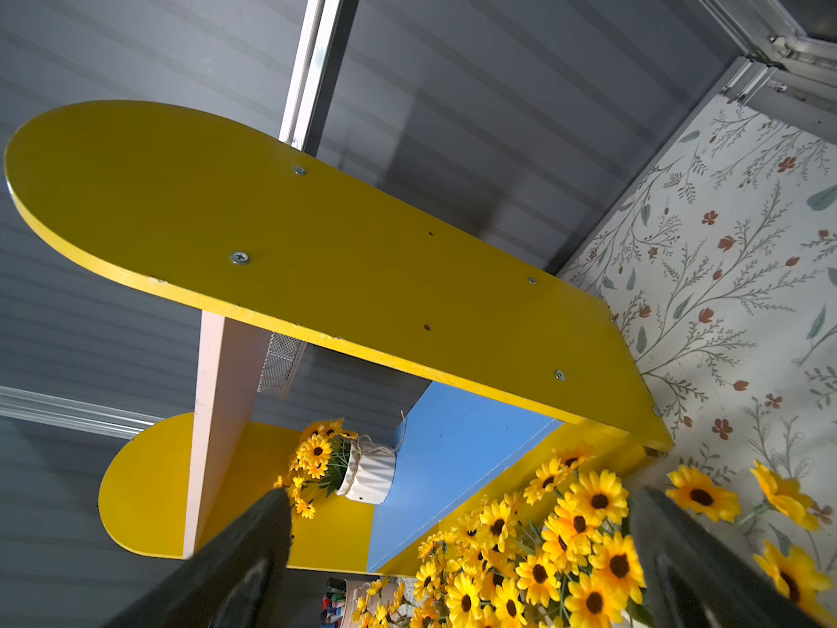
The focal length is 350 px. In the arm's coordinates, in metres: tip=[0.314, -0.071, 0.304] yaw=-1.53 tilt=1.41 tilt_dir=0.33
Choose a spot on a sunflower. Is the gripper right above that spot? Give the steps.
Sunflower: pixel (698, 495)
Where the gripper would land: (812, 583)
Error right in the picture ≈ -0.039 m
Error up in the picture ≈ 0.048 m
Picture right, in the arm's axes = (cos(yaw), sin(yaw)) = (cos(-1.53), sin(-1.53)) = (0.041, -0.999)
Picture up, in the arm's axes = (-sin(yaw), cos(yaw)) = (0.999, 0.041)
Move = error right × picture right + error up × picture up = -0.039 × (0.041, -0.999) + 0.048 × (0.999, 0.041) = (0.046, 0.041) m
Goal = tip + move = (0.314, -0.071) + (0.046, 0.041) = (0.360, -0.030) m
Length of the move = √(0.046² + 0.041²) = 0.062 m
Lined up (within 0.02 m)? 0.062 ≥ 0.02, so no
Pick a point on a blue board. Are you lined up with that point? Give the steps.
Blue board: pixel (471, 435)
Where the gripper would land: (812, 583)
Error right in the picture ≈ -0.258 m
Error up in the picture ≈ 0.168 m
Picture right, in the arm's axes = (cos(yaw), sin(yaw)) = (cos(-1.53), sin(-1.53)) = (0.041, -0.999)
Picture up, in the arm's axes = (-sin(yaw), cos(yaw)) = (0.999, 0.041)
Move = error right × picture right + error up × picture up = -0.258 × (0.041, -0.999) + 0.168 × (0.999, 0.041) = (0.157, 0.265) m
Goal = tip + move = (0.314, -0.071) + (0.157, 0.265) = (0.471, 0.194) m
Length of the move = √(0.157² + 0.265²) = 0.308 m
Lined up (within 0.02 m)? 0.308 ≥ 0.02, so no
